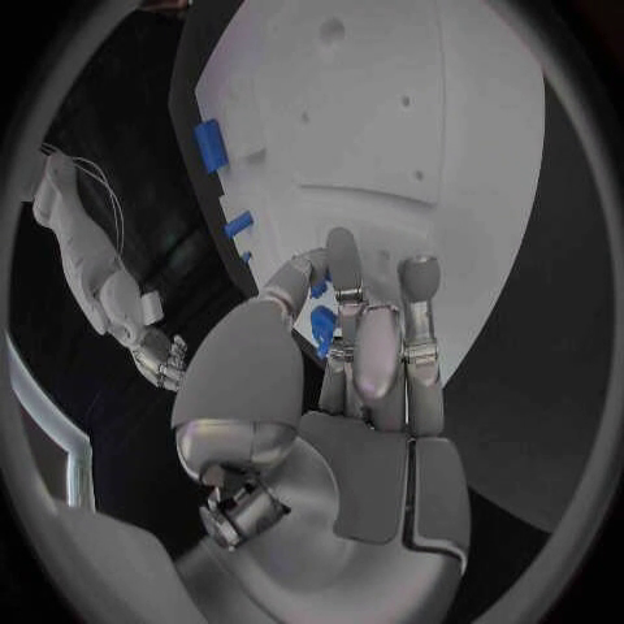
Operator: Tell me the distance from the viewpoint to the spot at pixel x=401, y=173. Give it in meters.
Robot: Approximately 0.078 meters.
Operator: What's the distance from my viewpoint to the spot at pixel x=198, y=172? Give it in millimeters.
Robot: Approximately 328 millimeters.
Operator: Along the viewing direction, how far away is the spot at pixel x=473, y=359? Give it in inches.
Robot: Approximately 4.1 inches.
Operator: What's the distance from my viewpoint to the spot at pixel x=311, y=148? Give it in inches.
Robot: Approximately 4.2 inches.
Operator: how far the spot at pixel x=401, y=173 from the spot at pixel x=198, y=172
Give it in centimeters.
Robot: Approximately 46.7 centimeters.
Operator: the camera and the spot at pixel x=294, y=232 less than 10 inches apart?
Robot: Yes.
